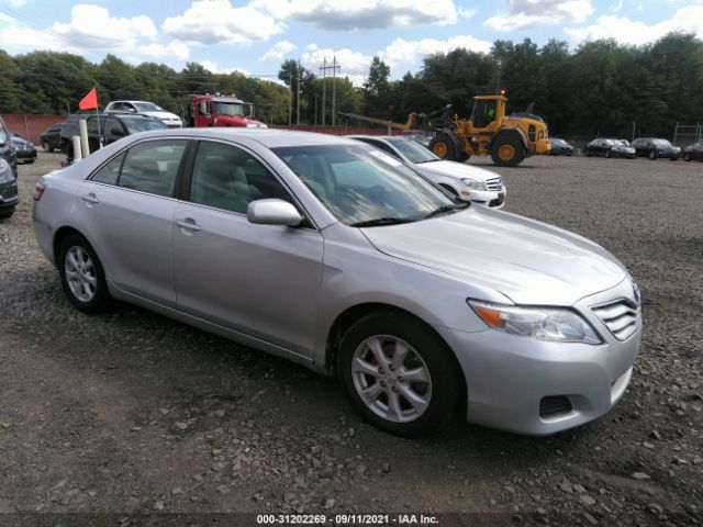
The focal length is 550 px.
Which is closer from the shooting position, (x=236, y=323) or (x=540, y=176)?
(x=236, y=323)

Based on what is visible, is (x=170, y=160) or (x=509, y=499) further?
(x=170, y=160)

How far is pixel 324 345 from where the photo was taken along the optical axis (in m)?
3.07

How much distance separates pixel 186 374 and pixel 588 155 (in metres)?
44.9

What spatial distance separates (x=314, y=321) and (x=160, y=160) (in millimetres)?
1865

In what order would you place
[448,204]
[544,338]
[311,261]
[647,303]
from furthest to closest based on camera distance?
1. [647,303]
2. [448,204]
3. [311,261]
4. [544,338]

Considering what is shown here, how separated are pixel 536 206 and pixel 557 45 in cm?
7922

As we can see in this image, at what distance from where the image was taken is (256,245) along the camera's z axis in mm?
3240

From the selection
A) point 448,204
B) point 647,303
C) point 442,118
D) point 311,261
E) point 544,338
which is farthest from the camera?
point 442,118

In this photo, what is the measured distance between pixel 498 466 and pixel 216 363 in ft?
6.54

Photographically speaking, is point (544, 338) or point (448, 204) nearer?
point (544, 338)

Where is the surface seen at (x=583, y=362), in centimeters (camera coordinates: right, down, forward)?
(107, 46, 253)

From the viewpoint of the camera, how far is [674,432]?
3.05 metres

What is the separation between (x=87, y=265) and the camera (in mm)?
4441

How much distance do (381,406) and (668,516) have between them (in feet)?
4.54

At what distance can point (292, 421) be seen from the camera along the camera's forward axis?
10.2 ft

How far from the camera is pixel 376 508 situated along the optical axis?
2441mm

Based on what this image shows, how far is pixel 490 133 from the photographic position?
23312mm

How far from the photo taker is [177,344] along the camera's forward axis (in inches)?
161

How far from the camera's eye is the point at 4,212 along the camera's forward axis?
331 inches

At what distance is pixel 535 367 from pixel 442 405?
0.50 m

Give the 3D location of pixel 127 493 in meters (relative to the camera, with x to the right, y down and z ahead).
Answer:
(-1.02, 1.05, 2.51)

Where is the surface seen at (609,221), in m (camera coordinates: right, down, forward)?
(4.63, -0.76, 9.85)
